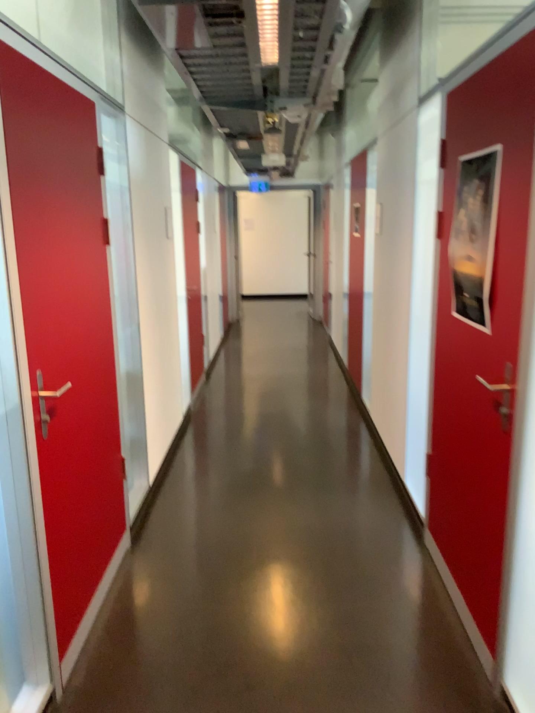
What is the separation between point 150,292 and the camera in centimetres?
377

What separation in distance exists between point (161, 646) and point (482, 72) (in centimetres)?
236

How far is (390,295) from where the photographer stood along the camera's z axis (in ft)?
12.7

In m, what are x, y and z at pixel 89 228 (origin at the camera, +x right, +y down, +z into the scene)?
(-0.73, -0.49, 2.43)

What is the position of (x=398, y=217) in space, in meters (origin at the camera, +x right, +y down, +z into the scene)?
(0.78, -0.78, 3.49)

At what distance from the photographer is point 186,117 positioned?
16.1 feet

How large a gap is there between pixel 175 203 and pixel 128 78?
1.23 metres

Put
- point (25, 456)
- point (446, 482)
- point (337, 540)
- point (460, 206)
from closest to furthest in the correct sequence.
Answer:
point (25, 456), point (460, 206), point (446, 482), point (337, 540)

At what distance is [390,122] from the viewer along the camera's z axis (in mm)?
3637

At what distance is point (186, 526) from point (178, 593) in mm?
583

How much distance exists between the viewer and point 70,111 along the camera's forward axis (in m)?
2.19

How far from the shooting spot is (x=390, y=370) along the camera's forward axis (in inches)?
153

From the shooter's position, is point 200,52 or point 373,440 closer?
point 200,52

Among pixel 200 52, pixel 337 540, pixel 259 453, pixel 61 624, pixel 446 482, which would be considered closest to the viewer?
pixel 61 624

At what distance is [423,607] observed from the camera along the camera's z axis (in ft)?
8.00

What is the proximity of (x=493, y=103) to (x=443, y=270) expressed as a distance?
0.65m

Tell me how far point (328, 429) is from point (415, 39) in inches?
104

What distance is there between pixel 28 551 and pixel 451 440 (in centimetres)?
163

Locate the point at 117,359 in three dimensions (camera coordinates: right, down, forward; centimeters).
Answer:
(-78, 6, 307)

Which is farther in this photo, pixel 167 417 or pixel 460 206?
pixel 167 417

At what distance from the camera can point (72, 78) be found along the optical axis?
7.32 feet

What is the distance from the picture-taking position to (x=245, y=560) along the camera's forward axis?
9.18 ft

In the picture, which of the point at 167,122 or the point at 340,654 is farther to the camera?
the point at 167,122
